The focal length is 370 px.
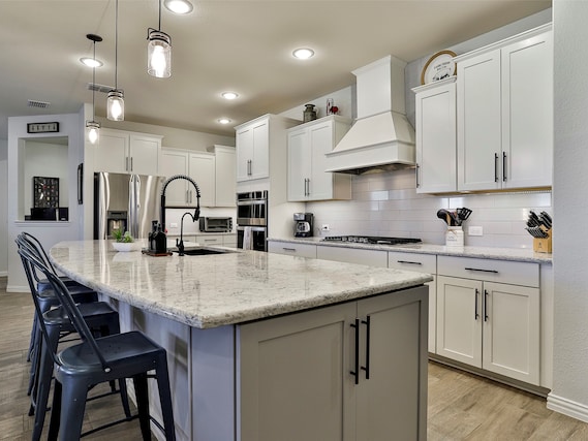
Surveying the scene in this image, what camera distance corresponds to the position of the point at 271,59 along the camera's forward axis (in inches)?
143

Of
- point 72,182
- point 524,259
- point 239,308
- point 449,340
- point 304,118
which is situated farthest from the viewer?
point 72,182

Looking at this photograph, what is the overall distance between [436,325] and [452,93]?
1.86 metres

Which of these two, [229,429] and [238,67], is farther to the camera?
[238,67]

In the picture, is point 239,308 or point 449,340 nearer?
point 239,308

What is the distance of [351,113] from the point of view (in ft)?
14.2

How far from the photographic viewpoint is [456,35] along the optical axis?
3.20 metres

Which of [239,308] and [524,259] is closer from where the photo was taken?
[239,308]

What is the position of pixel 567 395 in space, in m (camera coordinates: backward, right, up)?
(-2.16, 1.57, -1.00)

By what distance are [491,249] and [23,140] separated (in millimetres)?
6622

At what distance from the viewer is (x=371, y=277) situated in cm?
151

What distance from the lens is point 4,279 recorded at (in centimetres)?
678

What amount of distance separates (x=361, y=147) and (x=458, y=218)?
3.62 ft

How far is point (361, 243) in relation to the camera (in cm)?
355

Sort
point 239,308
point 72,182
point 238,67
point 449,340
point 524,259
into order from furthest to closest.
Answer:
point 72,182, point 238,67, point 449,340, point 524,259, point 239,308

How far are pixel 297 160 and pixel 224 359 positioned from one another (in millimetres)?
3729

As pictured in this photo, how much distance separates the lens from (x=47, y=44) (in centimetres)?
337

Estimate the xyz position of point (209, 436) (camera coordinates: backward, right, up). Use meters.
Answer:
(-1.20, -0.27, -0.69)

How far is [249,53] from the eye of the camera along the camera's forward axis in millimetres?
3511

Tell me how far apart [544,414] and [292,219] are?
3268 mm

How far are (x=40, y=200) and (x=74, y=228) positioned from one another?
218cm

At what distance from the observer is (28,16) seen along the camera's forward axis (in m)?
2.90

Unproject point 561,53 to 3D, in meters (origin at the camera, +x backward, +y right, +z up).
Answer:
(-2.19, 1.56, 0.97)
